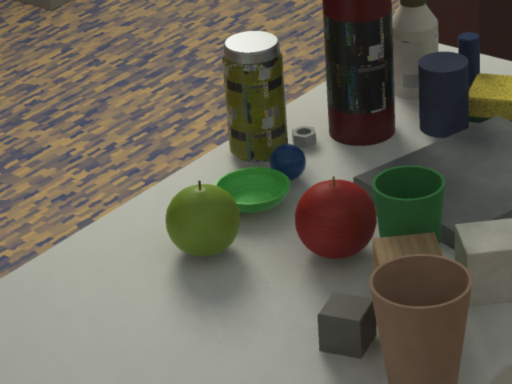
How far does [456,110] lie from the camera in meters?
1.879

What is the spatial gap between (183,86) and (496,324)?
2540mm

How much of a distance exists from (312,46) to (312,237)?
2583 mm

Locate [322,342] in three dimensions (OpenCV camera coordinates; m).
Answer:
(0.060, 0.136, 1.529)

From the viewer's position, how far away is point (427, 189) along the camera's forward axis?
5.294 ft

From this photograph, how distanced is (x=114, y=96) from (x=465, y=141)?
2254 mm

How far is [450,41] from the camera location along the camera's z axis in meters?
3.309

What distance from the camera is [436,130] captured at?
6.205ft

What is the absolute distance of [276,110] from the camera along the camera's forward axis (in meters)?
1.843

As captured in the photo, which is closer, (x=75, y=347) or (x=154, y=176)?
(x=75, y=347)

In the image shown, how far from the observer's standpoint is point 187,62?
4154 mm

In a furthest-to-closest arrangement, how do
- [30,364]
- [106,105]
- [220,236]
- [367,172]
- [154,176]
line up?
[106,105] → [154,176] → [367,172] → [220,236] → [30,364]

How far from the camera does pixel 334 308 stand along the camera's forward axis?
4.997 feet

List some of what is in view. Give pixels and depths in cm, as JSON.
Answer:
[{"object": "cup", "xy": [421, 330], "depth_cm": 141.4}, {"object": "cube", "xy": [346, 325], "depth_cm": 150.9}]

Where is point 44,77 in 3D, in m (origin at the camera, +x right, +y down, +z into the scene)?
(-0.520, -0.282, 4.135)

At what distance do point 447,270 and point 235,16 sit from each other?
117.35 inches

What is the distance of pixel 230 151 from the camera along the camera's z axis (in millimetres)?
1883
